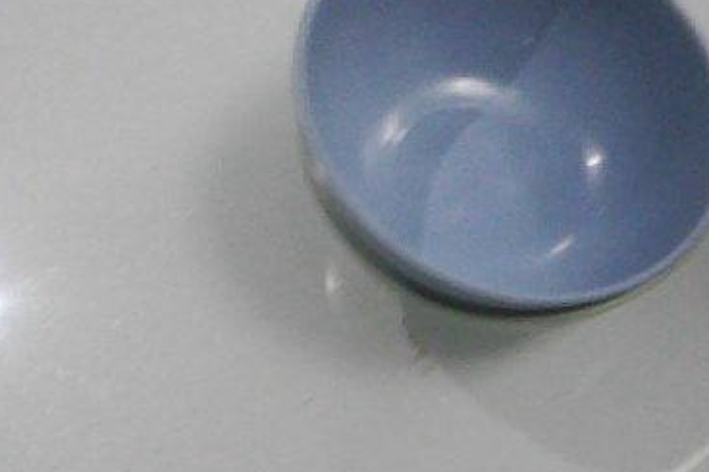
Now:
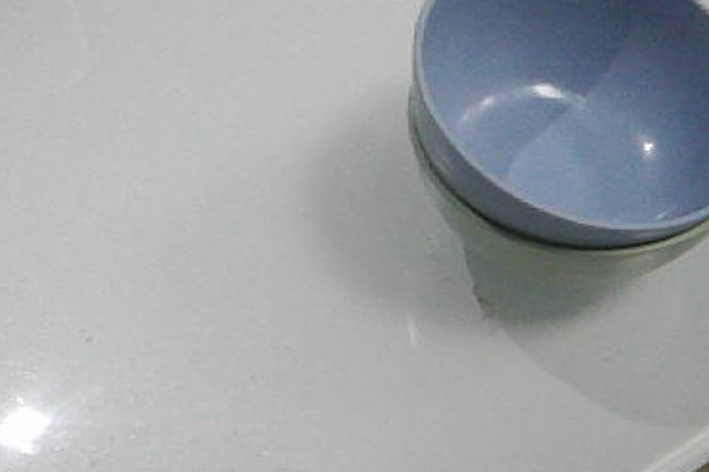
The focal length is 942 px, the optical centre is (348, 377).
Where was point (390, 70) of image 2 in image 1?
[287, 45]
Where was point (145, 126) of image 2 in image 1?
[2, 142]
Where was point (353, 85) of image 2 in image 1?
[245, 69]
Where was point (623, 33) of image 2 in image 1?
[557, 4]
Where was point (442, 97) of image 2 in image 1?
[345, 112]
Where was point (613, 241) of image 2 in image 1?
[556, 309]
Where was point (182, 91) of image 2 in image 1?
[41, 92]
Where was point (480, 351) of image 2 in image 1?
[414, 405]
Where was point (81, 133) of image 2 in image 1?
out of view
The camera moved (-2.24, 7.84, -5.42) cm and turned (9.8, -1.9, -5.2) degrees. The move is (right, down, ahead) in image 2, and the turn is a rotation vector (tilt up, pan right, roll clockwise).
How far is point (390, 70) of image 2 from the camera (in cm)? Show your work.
In image 1: (287, 45)
Lens distortion: small
Without the rotation = (287, 45) rotated by (-9.8, 1.9, 5.2) degrees = (342, 215)
Parallax in y = 215 - 70 = 145 px
Pixels from centre = 215 - 377 = -162 px
Depth = (focal length * move down - pixels from centre * move ahead) / parallax = (942 * 7.84 - (-162) * (-5.42)) / 145 = (7385.28 - 878.04) / 145 = 6507.24 / 145 = 44.9 cm
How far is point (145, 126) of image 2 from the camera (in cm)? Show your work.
In image 1: (2, 142)
Lens distortion: small
Without the rotation = (2, 142) rotated by (-9.8, 1.9, 5.2) degrees = (61, 282)
Parallax in y = 282 - 126 = 156 px
Pixels from centre = 282 - 377 = -95 px
Depth = (focal length * move down - pixels from centre * move ahead) / parallax = (942 * 7.84 - (-95) * (-5.42)) / 156 = (7385.28 - 514.9) / 156 = 6870.38 / 156 = 44.0 cm
